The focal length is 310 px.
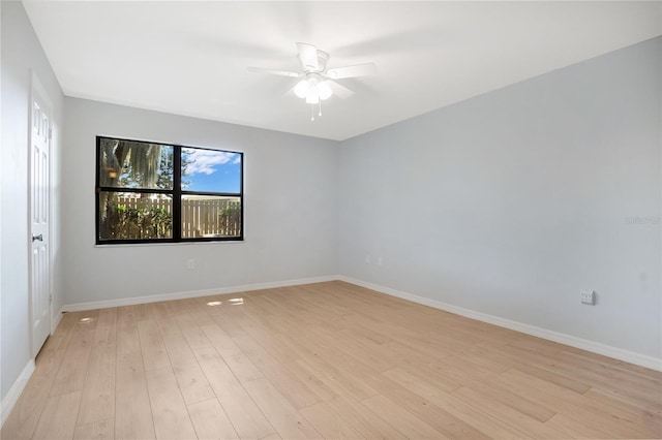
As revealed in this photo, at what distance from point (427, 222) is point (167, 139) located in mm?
3603

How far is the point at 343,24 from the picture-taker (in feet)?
7.18

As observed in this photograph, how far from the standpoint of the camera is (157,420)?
1.70 metres

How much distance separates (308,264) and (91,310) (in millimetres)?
2953

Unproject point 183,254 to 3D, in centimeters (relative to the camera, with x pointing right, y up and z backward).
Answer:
(-201, -47, -423)

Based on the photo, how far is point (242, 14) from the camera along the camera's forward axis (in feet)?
6.93

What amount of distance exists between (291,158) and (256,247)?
1556 mm

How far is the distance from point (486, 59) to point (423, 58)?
0.55 metres

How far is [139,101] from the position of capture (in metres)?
3.72

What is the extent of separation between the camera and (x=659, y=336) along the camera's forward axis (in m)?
2.31

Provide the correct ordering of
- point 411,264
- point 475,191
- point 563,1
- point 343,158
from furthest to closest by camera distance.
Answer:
1. point 343,158
2. point 411,264
3. point 475,191
4. point 563,1

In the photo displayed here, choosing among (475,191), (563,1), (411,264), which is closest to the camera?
(563,1)

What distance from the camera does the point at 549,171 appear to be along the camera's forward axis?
291 cm

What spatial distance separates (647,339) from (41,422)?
4036 mm

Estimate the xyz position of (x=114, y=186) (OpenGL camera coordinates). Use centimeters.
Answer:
(-270, 42, -386)

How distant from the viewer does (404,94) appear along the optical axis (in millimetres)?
3451

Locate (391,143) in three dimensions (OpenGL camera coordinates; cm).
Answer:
(90, 114, -460)

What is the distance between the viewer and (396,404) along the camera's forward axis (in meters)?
1.87

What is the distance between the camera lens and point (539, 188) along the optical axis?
9.77 ft

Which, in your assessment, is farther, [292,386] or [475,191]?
[475,191]

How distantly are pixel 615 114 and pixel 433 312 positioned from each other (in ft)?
8.38

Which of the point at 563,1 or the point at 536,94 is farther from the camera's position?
the point at 536,94

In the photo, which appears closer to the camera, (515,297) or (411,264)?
(515,297)
